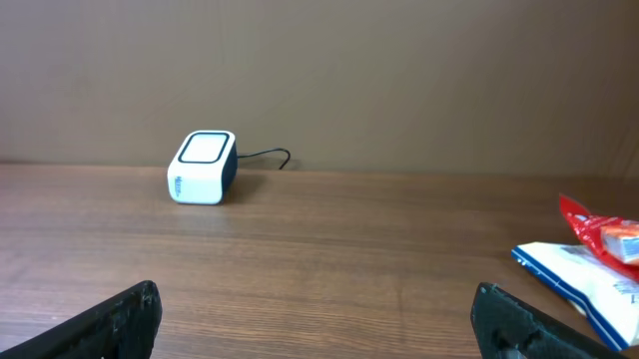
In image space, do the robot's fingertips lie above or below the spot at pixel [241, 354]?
The robot's fingertips appear above the spot at pixel [241, 354] in the image.
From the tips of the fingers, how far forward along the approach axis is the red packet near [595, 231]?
20.8 centimetres along the approach axis.
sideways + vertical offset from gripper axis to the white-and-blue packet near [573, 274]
Move 25.8 centimetres right and 15.1 centimetres down.
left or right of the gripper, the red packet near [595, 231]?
It's right for the red packet near [595, 231].
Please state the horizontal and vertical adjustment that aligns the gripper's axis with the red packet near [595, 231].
It's 28.6 centimetres right and 11.6 centimetres down.
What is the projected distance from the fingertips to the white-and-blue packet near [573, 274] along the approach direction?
About 18.4 centimetres, forward only.
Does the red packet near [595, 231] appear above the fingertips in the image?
Yes.
